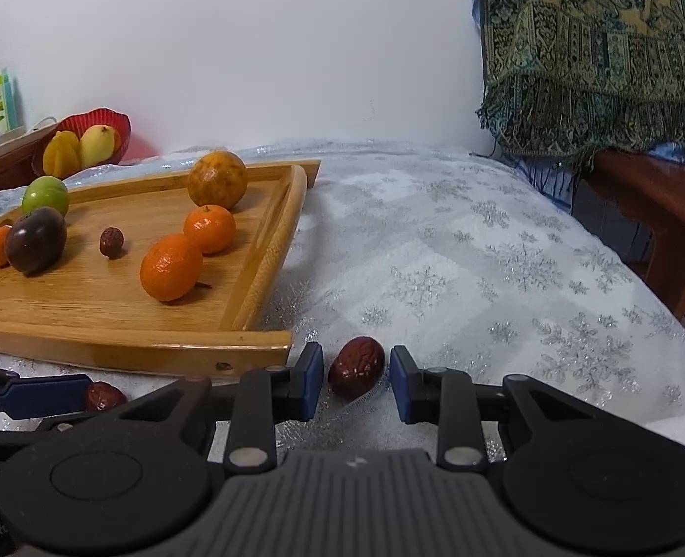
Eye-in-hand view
**Question:** Guess how far pixel (592, 166) is from the lens.
A) 0.188 m B) 0.481 m C) 0.301 m
**Answer:** B

**Question:** Range to pixel (367, 128)?
A) 0.338 m B) 0.684 m
**Answer:** B

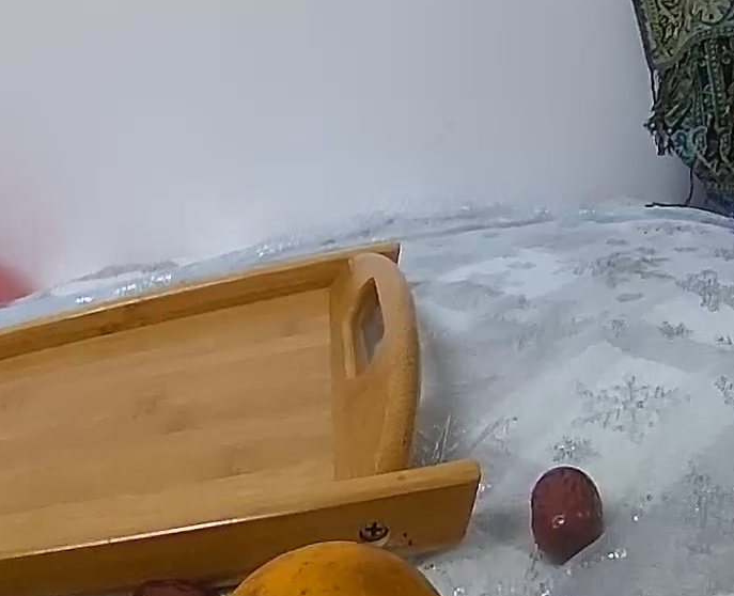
**Question:** Guess how far pixel (346, 308) is from the lens.
A) 0.114 m B) 0.256 m C) 0.384 m D) 0.171 m
**Answer:** C

**Question:** Range to pixel (529, 297)?
A) 0.416 m B) 0.236 m
**Answer:** A

